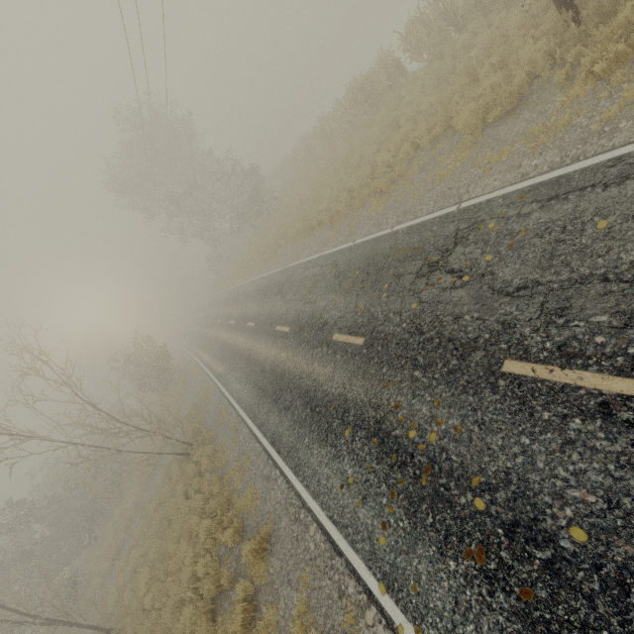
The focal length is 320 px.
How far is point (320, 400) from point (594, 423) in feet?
18.2

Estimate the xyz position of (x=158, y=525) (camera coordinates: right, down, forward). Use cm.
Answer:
(-720, 945, 1436)

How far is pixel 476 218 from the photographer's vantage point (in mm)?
6551

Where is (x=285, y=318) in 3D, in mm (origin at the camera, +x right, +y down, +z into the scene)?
(-1282, 61, 13023)

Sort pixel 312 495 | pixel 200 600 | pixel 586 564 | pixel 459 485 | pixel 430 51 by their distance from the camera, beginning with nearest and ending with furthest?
1. pixel 586 564
2. pixel 459 485
3. pixel 312 495
4. pixel 200 600
5. pixel 430 51

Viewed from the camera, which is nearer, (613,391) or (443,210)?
(613,391)

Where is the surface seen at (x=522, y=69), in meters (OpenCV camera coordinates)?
(5.01, -6.03, 7.73)

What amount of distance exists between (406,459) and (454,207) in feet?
18.6

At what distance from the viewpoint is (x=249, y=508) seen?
8617mm

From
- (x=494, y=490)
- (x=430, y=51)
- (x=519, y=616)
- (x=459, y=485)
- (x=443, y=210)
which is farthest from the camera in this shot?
(x=430, y=51)

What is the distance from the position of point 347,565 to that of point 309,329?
21.3 feet

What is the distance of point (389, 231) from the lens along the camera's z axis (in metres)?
9.48

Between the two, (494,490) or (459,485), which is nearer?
(494,490)

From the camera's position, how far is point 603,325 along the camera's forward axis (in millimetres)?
3730

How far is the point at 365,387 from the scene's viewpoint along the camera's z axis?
6777mm

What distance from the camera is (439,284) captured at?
6.41 meters

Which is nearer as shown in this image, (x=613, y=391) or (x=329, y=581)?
(x=613, y=391)

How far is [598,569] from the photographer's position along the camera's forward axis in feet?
9.45

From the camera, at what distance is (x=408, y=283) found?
7289 mm

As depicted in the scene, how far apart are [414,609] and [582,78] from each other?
943cm

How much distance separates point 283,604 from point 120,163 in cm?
3383
